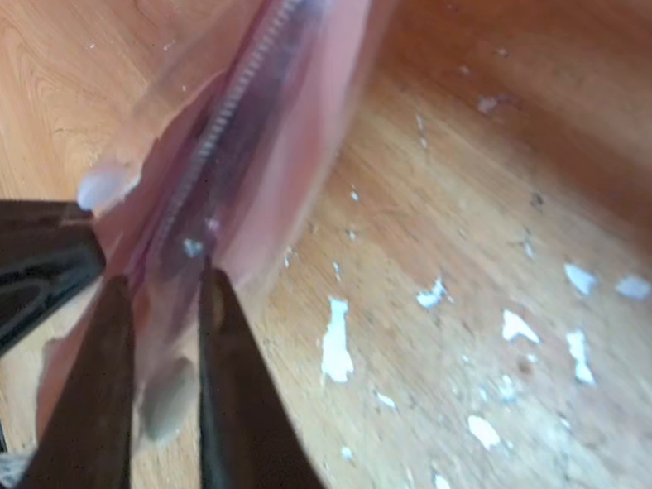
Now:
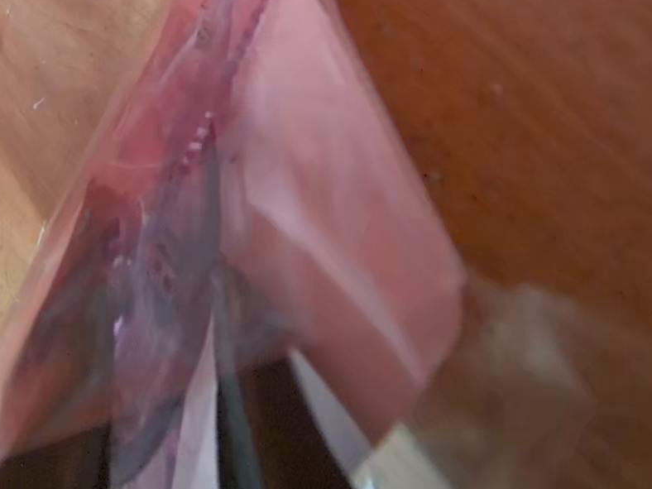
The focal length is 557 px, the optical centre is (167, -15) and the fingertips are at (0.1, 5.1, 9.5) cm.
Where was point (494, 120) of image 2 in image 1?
[545, 8]
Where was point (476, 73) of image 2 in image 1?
out of view
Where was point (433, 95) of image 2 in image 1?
out of view
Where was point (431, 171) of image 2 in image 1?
[499, 49]
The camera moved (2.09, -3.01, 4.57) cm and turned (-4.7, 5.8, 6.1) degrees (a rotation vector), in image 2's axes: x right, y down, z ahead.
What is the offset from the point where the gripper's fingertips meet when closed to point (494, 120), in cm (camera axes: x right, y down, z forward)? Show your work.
Match in image 1: (545, 8)
Lens distortion: small
Without the rotation = (545, 8) rotated by (4.7, -5.8, -6.1) degrees = (467, -73)
Shift in y = -73 - 120 = -193 px
Pixels from centre = -73 - (-15) = -58 px
Depth = (focal length * move down - pixels from centre * move ahead) / shift = (557 * (-3.01) - (-58) * 4.57) / (-193) = (-1676.57 - (-265.06)) / (-193) = -1411.51 / (-193) = 7.3 cm
Right of the camera = (x - centre x) * depth / focal length = (494 - 167) * 7.3 / 557 = 4.3 cm
Down from the camera = (y - centre y) * depth / focal length = (120 - (-15)) * 7.3 / 557 = 1.8 cm
From the fingertips = (right, down, depth) - fingertips = (4.3, 1.8, 7.3) - (0.1, 5.1, 9.5) = (4.2, -3.3, -2.2) cm
Between the fingers? no
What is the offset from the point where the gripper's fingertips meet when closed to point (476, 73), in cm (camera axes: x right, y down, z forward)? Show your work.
Match in image 1: out of view, so can't triangulate
Depth: about 7.8 cm
Right of the camera = (x - centre x) * depth / focal length = (476 - 167) * 7.8 / 557 = 4.3 cm
Down from the camera = (y - centre y) * depth / focal length = (73 - (-15)) * 7.8 / 557 = 1.2 cm
From the fingertips = (right, down, depth) - fingertips = (4.3, 1.2, 7.8) - (0.1, 5.1, 9.5) = (4.2, -3.9, -1.7) cm
Between the fingers? no
